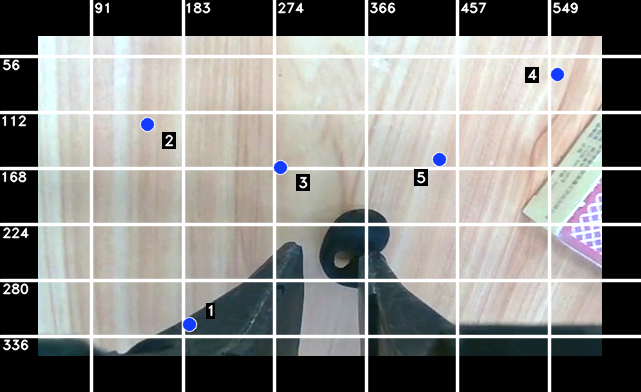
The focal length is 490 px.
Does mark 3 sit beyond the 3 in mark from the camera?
Yes.

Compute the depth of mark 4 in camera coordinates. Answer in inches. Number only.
5.9

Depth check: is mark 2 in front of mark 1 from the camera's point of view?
No.

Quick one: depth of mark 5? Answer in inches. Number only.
6.1

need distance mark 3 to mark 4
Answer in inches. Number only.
3.7

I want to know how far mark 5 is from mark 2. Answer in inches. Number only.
3.5

